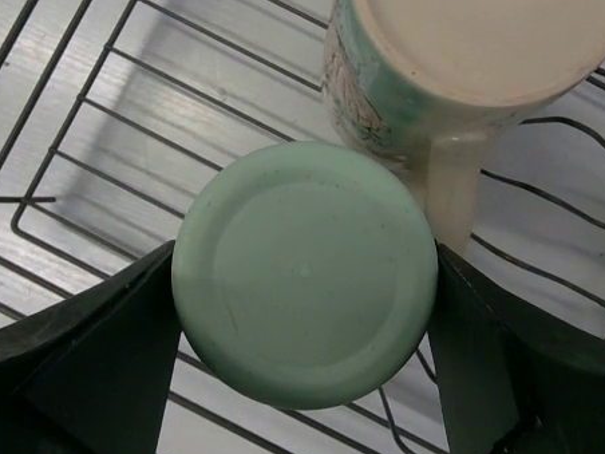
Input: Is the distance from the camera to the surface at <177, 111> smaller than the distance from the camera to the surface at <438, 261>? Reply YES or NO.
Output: NO
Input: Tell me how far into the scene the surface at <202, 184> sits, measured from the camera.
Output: About 0.293 m
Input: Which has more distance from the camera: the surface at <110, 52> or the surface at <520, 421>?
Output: The surface at <110, 52>
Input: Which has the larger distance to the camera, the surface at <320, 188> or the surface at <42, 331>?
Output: The surface at <320, 188>
